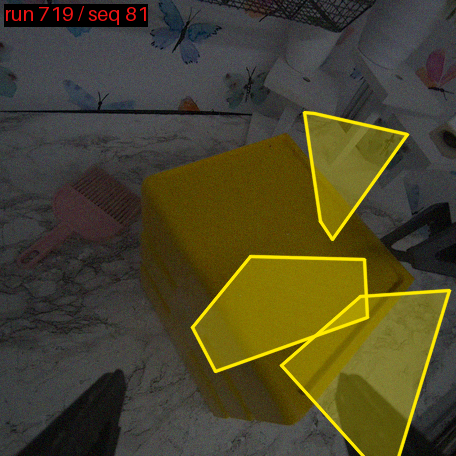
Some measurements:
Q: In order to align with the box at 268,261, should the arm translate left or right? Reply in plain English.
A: That's right.
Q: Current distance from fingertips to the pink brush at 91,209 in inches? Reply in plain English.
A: The gap is 15.9 in.
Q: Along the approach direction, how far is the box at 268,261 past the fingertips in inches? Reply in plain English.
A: About 4.7 in, forward only.
